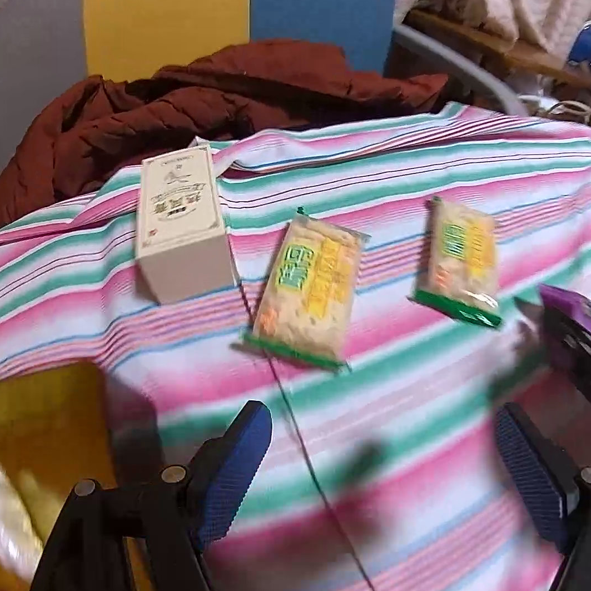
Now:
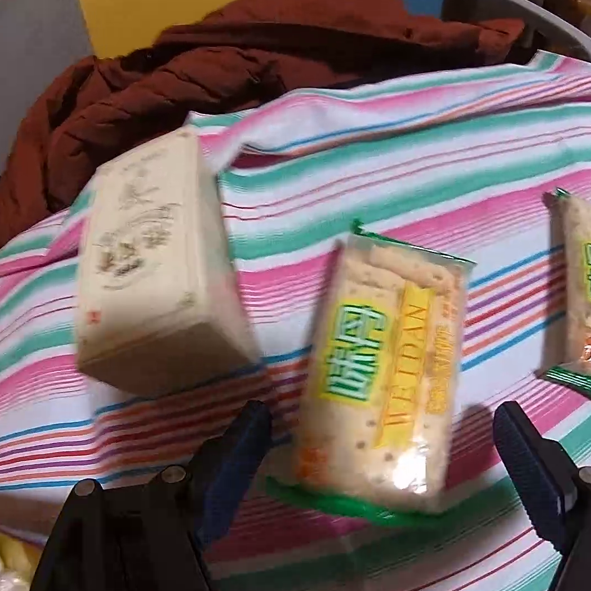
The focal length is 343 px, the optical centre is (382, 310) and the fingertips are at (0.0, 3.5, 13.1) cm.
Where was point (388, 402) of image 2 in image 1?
[312, 292]
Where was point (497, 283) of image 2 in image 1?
[385, 249]
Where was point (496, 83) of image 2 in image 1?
[405, 128]
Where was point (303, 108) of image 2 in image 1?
[270, 142]
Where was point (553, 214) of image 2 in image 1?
[430, 213]
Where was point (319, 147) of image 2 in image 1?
[280, 169]
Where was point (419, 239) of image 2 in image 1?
[336, 223]
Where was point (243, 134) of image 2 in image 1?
[231, 155]
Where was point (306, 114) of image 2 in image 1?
[272, 146]
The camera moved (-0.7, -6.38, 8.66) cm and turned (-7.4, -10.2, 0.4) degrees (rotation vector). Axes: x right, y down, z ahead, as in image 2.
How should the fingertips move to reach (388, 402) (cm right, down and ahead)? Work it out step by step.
In image 1: (312, 292)
Lens distortion: small
Corrected for the turn = (312, 292) rotated by (7.4, 10.2, -0.4) degrees = (373, 248)
Disparity in y = 248 − 402 = -154 px
Pixels from centre = 248 − 310 = -62 px
Depth = (focal length × move down − pixels from centre × move ahead) ÷ disparity = (343 × (-6.38) − (-62) × 8.66) ÷ (-154) = (-2188.34 − (-536.92)) ÷ (-154) = -1651.42 ÷ (-154) = 10.7 cm
Right of the camera = (x − centre x) × depth ÷ focal length = (388 − 382) × 10.7 ÷ 343 = 0.2 cm
Down from the camera = (y − centre y) × depth ÷ focal length = (402 − 310) × 10.7 ÷ 343 = 2.9 cm
Offset = (right, down, depth) − fingertips = (0.2, 2.9, 10.7) − (0.0, 3.5, 13.1) = (0.2, -0.6, -2.4) cm
Between the fingers? maybe
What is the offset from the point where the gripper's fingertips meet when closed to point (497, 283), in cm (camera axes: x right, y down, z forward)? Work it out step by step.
In image 1: (385, 249)
Lens distortion: small
Corrected for the turn = (385, 249) rotated by (7.4, 10.2, -0.4) degrees = (447, 200)
Disparity in y = 200 − 283 = -83 px
Pixels from centre = 200 − 310 = -110 px
Depth = (focal length × move down − pixels from centre × move ahead) ÷ disparity = (343 × (-6.38) − (-110) × 8.66) ÷ (-83) = (-2188.34 − (-952.6)) ÷ (-83) = -1235.74 ÷ (-83) = 14.9 cm
Right of the camera ≈ 5.2 cm
Down from the camera ≈ -1.2 cm
Offset = (right, down, depth) − fingertips = (5.2, -1.2, 14.9) − (0.0, 3.5, 13.1) = (5.2, -4.7, 1.8) cm
Between the fingers? no
